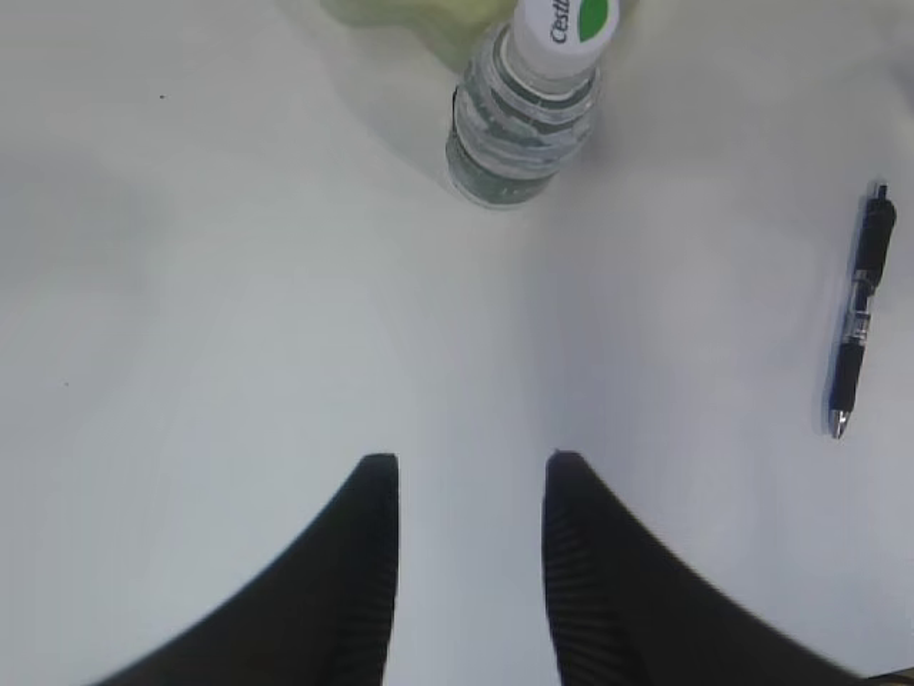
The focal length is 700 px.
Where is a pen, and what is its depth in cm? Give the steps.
Pixel: (880, 210)
Endpoints: (833, 436), (886, 187)
Size in pixels = sqrt((886 - 833)**2 + (436 - 187)**2) = 255 px
True size ~ 14.7 cm
Depth = focal length * true size / size in pixels = 700 * 14.7 / 255 = 40.4 cm
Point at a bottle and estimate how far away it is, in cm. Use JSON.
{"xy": [524, 99], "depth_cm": 25.9}
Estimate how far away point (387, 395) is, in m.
0.388
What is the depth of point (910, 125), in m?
0.415
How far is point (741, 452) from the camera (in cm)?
40.0
